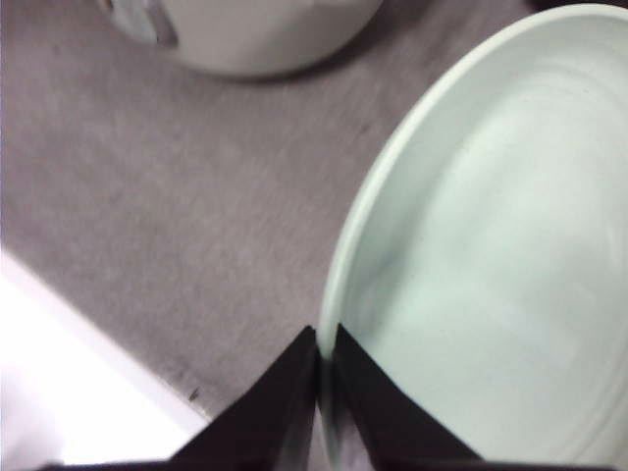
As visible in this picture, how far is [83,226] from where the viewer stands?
1.149 feet

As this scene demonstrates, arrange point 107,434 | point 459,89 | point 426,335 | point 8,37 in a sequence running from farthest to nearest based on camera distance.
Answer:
point 8,37 > point 107,434 > point 426,335 > point 459,89

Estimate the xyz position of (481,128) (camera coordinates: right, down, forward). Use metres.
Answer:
(0.052, -0.035, 0.145)

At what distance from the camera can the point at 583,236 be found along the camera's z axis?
170 millimetres

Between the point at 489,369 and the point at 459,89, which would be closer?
the point at 459,89

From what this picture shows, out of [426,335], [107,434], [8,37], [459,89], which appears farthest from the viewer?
[8,37]

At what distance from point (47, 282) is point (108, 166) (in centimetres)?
10.1

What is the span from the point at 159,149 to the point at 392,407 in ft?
1.109

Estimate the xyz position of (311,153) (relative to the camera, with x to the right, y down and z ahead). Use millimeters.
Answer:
(-9, -66, 363)

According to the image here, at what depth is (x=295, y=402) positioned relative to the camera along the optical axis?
0.256 ft

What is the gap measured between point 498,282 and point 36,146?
1.217 feet

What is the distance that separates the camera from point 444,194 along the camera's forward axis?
0.149 meters

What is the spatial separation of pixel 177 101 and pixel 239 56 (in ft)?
0.269

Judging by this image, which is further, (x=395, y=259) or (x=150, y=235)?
(x=150, y=235)

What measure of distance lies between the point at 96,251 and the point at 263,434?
1.063ft

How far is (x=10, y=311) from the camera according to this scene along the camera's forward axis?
1.094ft

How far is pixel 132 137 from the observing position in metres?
0.368

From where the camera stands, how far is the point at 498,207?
160mm

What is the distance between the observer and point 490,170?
0.154 m

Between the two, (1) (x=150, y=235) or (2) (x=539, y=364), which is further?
(1) (x=150, y=235)

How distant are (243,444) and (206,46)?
31.1cm

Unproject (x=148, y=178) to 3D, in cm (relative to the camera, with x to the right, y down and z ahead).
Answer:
(-14.0, -4.5, 35.9)

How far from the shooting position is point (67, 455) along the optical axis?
1.021 feet
